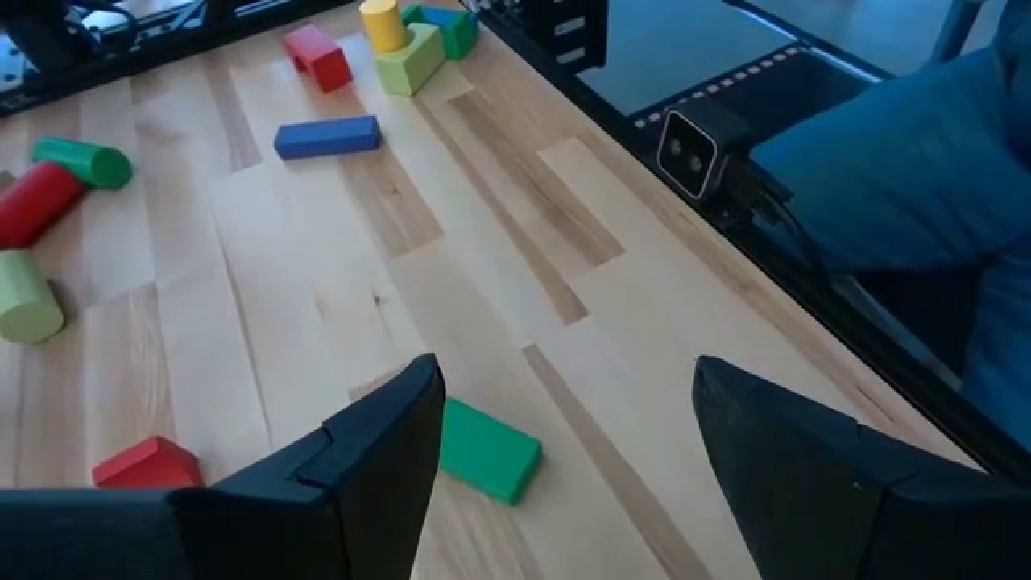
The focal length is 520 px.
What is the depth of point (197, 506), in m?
0.037
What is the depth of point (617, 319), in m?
0.282
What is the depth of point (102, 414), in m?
0.277
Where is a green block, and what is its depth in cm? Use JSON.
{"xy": [482, 451], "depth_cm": 23.3}
